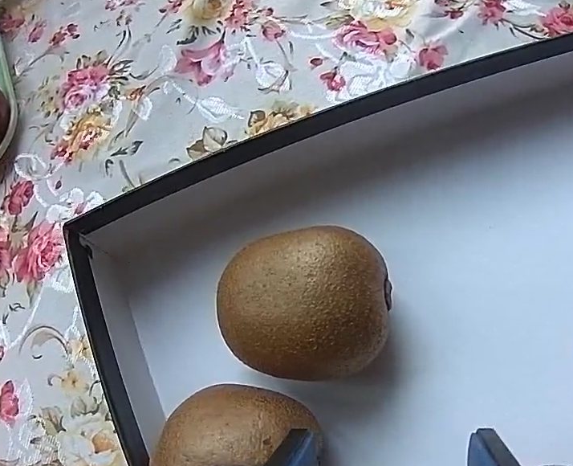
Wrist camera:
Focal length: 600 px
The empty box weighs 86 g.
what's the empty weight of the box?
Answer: 86 g
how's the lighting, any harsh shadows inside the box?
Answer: No, the light is soft and the shadows inside the box are diffuse.
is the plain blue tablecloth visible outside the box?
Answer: The tablecloth isn't plain blue, it's a pale one with a pink and yellow floral print.
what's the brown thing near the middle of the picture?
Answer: a kiwi fruit
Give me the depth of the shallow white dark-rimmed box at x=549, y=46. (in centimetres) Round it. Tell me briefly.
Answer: About 20cm from the camera.
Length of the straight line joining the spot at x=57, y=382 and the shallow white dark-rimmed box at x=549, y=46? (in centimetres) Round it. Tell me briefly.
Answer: Roughly 23cm.
